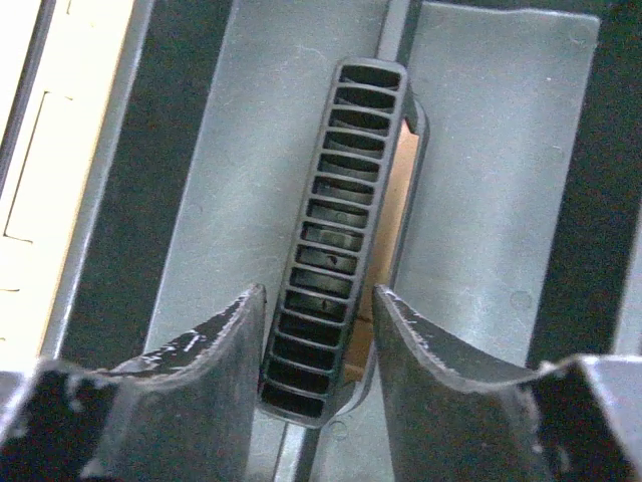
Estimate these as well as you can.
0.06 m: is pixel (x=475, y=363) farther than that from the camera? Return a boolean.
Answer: true
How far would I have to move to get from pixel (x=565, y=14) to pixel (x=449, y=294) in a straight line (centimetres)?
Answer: 13.5 cm
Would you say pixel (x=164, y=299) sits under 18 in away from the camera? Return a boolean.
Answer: true
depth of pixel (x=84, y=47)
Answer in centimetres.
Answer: 14.7 cm
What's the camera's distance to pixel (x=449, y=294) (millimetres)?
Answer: 172 mm
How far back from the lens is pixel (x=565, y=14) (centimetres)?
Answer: 17.3 cm
